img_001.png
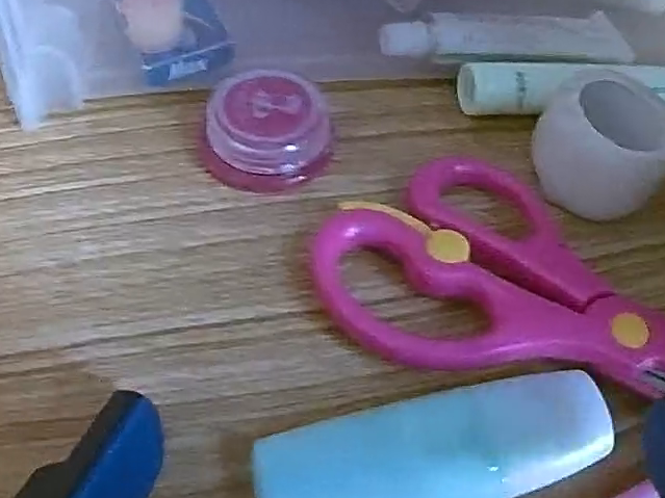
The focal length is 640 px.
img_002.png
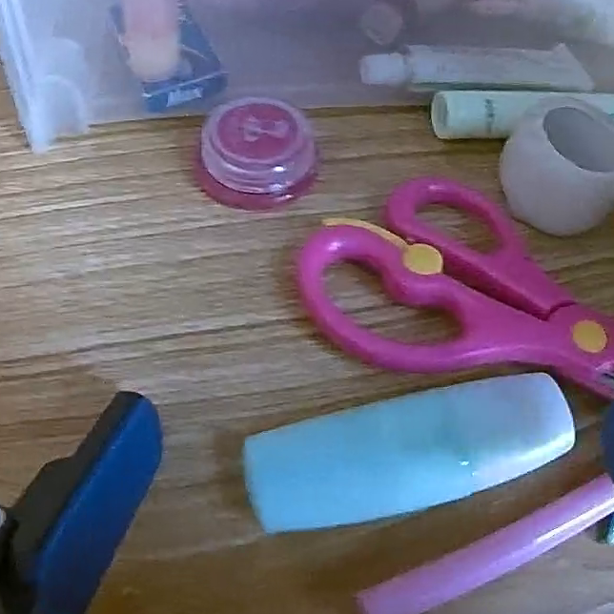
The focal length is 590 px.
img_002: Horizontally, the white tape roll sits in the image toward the right.
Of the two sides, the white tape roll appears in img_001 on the right.
